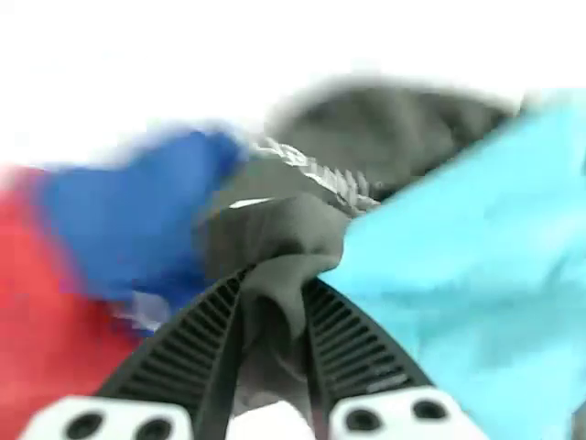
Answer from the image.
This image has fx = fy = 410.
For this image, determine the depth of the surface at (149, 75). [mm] 273 mm
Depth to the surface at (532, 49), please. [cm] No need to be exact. 27 cm
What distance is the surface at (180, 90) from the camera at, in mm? 272 mm
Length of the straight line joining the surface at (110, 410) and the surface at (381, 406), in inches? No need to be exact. 2 in
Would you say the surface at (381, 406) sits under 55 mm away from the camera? no
